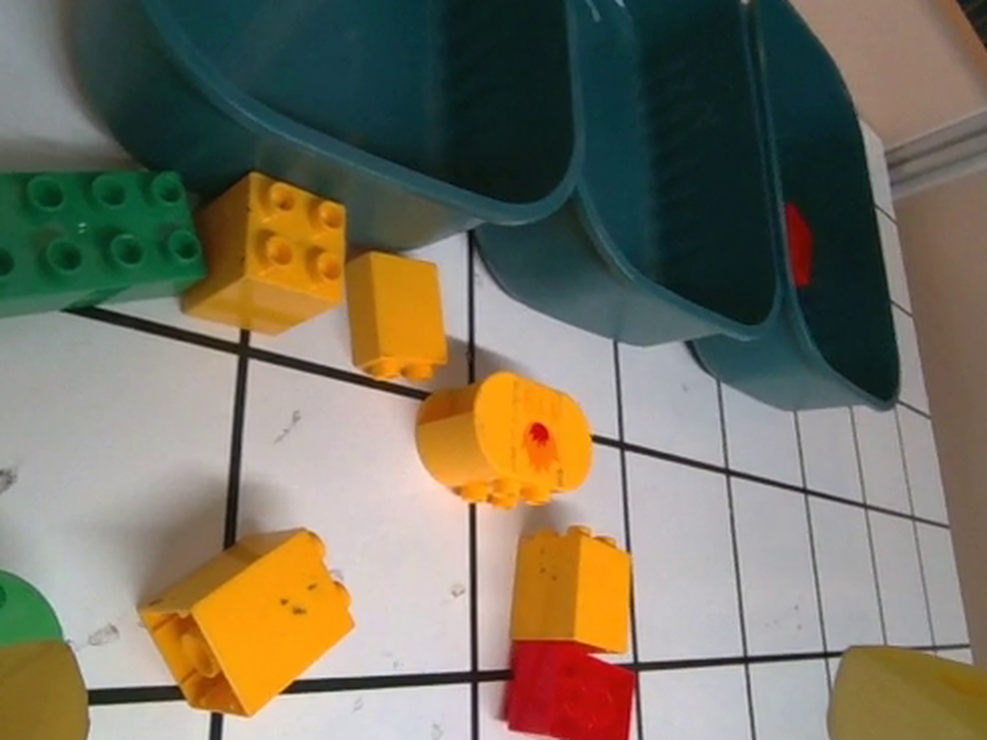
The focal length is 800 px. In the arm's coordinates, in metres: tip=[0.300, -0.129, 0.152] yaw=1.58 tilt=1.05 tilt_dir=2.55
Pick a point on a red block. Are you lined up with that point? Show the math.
Red block: pixel (570, 696)
Going straight down, the gripper lands at: (44, 673)
Offset right in the picture ≈ 0.173 m
Offset up in the picture ≈ -0.007 m
Picture right, in the arm's axes = (cos(yaw), sin(yaw)) = (cos(1.58), sin(1.58)) = (-0.009, 1.000)
Picture up, in the arm's axes = (-sin(yaw), cos(yaw)) = (-1.000, -0.009)
Move = offset right × picture right + offset up × picture up = 0.173 × (-0.009, 1.000) + (-0.007) × (-1.000, -0.009) = (0.005, 0.173) m
Goal = tip + move = (0.300, -0.129) + (0.005, 0.173) = (0.305, 0.044) m
Distance to move = √(0.005² + 0.173²) = 0.173 m
Lined up (within 0.02 m)? 0.173 ≥ 0.02, so no
